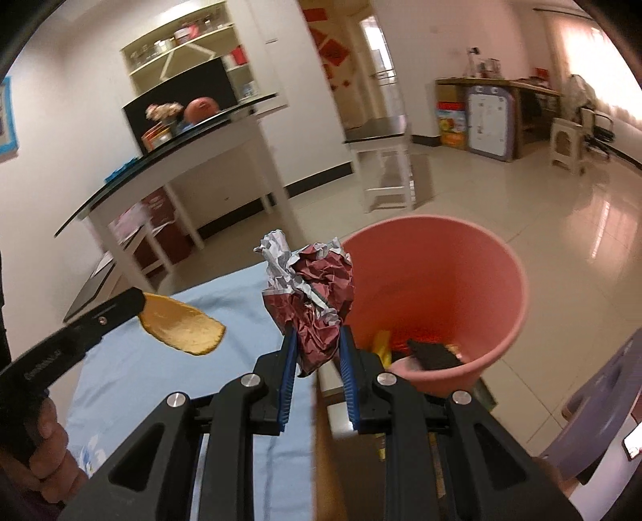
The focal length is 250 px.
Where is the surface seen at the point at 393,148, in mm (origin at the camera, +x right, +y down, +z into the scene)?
(367, -615, 1082)

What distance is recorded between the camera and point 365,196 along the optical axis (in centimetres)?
136.6

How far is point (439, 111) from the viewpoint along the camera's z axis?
74.72 inches

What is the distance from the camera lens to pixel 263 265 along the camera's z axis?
1.184 feet

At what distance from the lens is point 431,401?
7.0 cm

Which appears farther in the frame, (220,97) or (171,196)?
(171,196)

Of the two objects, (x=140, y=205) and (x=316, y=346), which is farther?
(x=140, y=205)

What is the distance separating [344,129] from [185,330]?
10.530 ft

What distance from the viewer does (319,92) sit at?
156.8 centimetres

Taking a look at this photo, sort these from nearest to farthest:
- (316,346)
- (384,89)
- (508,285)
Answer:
(316,346)
(508,285)
(384,89)

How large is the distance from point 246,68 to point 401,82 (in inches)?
65.70

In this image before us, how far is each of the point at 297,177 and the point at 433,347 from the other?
1.832 m

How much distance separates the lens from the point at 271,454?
15.4cm

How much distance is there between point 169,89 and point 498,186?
221.1 cm

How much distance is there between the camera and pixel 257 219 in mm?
1807

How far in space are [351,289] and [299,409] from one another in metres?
0.118

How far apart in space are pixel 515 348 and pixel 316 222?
4.172 ft

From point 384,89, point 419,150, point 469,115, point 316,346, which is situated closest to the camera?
point 316,346

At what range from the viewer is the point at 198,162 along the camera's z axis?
609 mm

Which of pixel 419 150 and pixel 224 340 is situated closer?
pixel 224 340

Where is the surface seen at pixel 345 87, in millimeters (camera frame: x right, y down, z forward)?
(331, -2405, 2545)

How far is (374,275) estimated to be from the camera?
0.324m

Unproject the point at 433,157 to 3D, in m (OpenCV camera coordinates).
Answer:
(1.036, -1.050, 1.906)
